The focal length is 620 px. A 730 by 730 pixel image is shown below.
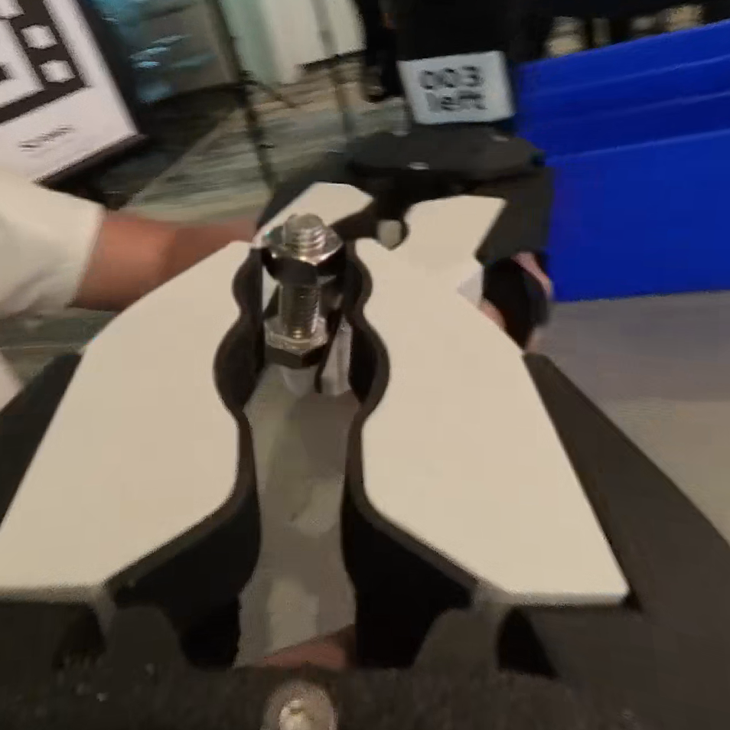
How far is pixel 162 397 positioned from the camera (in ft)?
0.278

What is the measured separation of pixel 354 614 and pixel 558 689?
0.227 m

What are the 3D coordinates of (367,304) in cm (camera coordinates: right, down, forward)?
(0.0, -1.1, 10.5)

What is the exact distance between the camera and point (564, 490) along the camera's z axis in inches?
3.08

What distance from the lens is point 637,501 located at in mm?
78

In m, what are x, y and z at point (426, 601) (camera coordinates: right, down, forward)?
(0.006, 0.026, 0.073)

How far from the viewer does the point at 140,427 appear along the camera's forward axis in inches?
3.15

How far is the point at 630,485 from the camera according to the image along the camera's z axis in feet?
0.261

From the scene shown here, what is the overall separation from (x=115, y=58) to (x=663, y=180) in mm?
617

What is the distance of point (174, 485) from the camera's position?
0.074 metres

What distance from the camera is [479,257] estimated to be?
0.171m

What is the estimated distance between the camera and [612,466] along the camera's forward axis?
8.2cm

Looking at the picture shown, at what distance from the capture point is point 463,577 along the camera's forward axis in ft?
0.224

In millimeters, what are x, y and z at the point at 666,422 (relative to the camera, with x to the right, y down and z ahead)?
(141, 25, 314)
